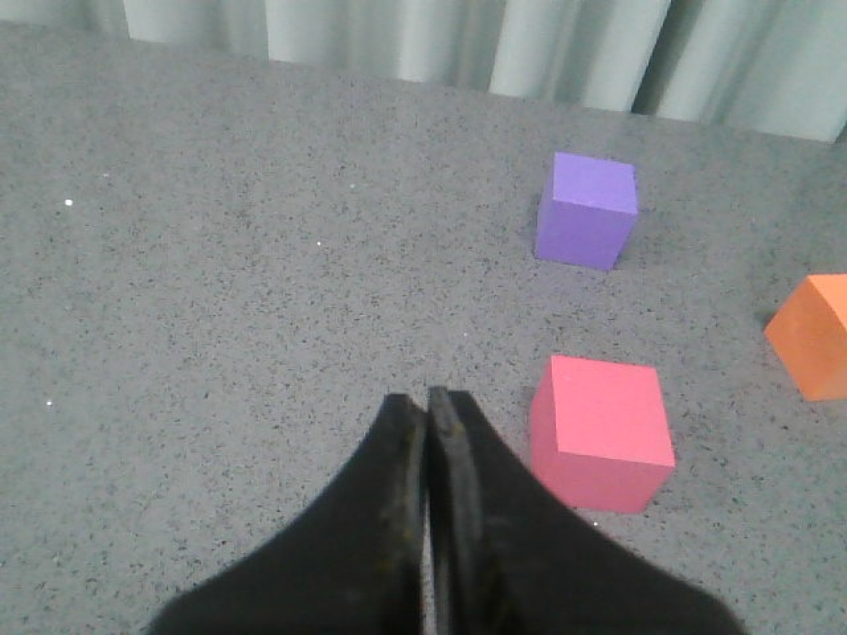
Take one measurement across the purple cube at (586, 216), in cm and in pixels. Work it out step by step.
Actual size ≈ 8.1 cm
Edges: (578, 263), (597, 159)
Apparent size = √((597 - 578)² + (263 - 159)²) = 106 px
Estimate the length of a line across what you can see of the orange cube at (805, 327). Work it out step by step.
Actual size ≈ 8.0 cm
Edges: (805, 278), (805, 397)
Apparent size = 397 - 278 = 119 px
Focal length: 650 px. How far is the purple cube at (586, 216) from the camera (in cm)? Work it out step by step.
Depth = focal length × actual size / apparent size = 650 × 8.1 / 106 = 49.7 cm
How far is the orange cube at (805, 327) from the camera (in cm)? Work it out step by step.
Depth = focal length × actual size / apparent size = 650 × 8.0 / 119 = 43.7 cm
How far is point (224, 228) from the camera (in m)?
0.497
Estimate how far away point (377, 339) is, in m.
0.439
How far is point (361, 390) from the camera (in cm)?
41.0
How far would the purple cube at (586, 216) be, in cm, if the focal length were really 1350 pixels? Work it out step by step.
Depth = focal length × actual size / apparent size = 1350 × 8.1 / 106 = 103.2 cm
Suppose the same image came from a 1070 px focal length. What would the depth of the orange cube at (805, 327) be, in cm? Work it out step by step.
Depth = focal length × actual size / apparent size = 1070 × 8.0 / 119 = 71.9 cm
